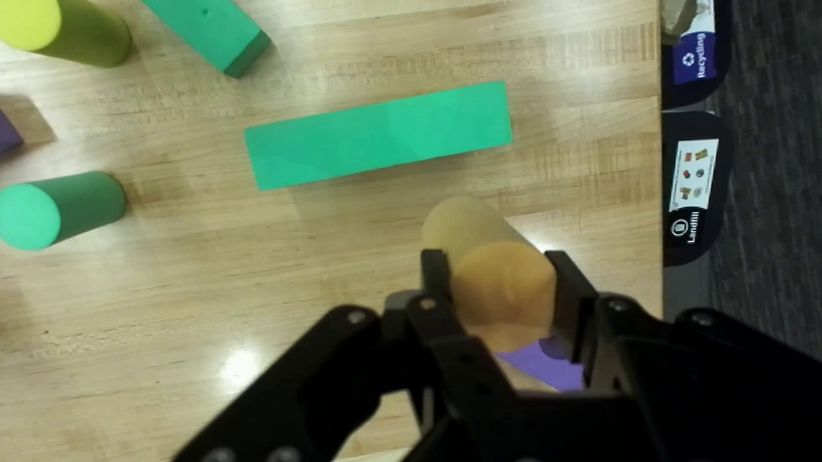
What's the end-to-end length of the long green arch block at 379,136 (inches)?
5.9 in
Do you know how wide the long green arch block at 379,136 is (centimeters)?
3.6 cm
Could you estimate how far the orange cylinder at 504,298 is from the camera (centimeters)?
15.0 cm
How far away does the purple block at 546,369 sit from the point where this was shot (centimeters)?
35.3 cm
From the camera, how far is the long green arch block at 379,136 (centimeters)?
26.9 cm
